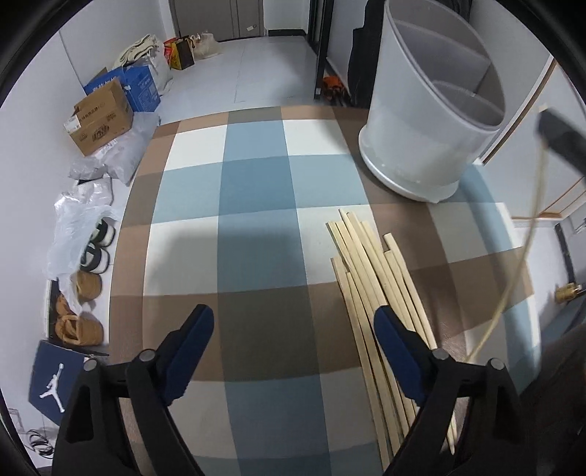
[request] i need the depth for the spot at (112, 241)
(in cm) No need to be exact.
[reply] 61 centimeters
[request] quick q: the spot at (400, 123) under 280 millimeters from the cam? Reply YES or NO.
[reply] YES
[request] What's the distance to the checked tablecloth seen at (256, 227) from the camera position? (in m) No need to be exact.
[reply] 0.17 meters
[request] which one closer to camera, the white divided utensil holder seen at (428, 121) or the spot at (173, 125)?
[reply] The white divided utensil holder seen at (428, 121)
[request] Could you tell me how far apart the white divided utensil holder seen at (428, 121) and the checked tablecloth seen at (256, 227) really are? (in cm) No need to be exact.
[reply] 15 centimeters
